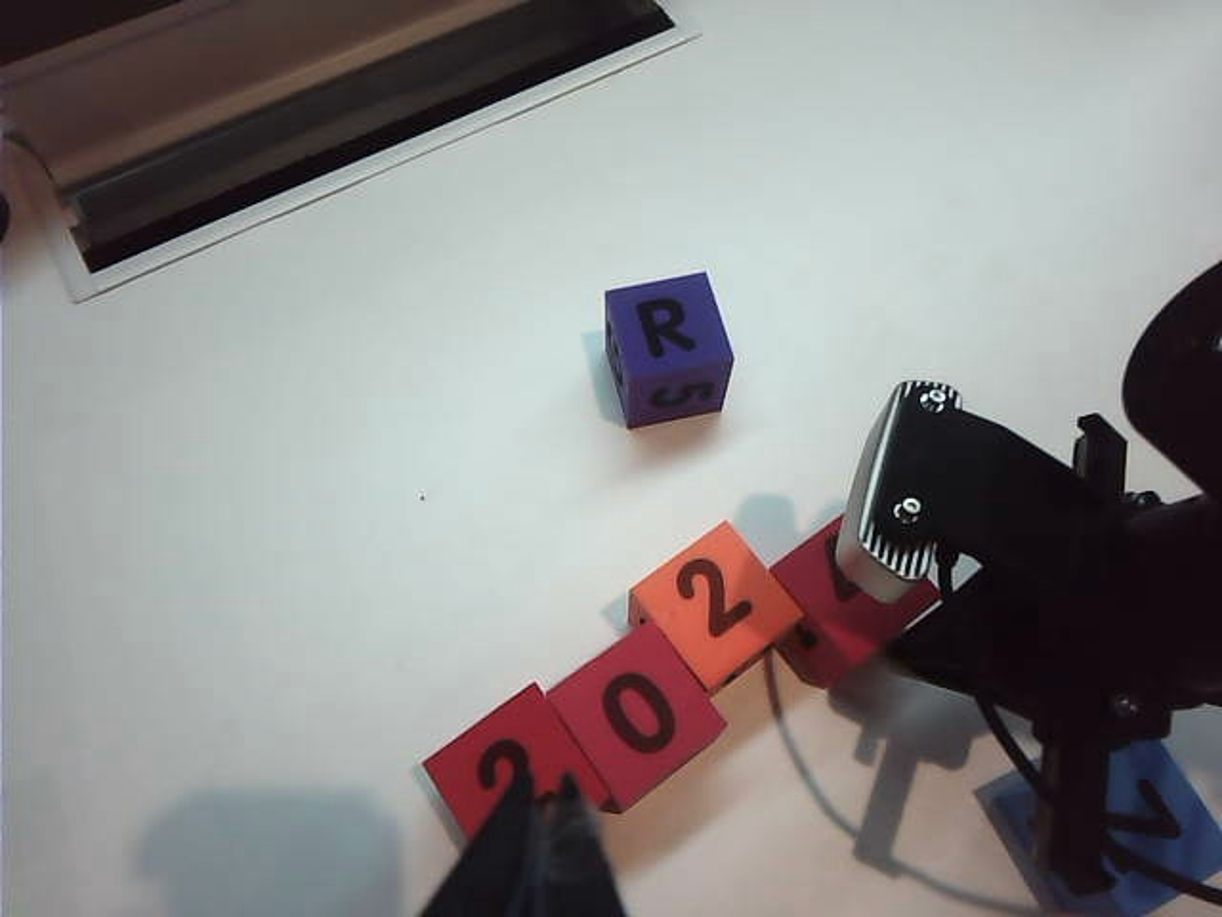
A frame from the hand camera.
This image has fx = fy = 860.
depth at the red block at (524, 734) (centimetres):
32.8
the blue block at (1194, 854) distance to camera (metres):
0.312
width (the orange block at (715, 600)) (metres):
0.050
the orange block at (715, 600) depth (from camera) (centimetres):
34.9
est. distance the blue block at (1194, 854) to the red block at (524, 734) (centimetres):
24.7
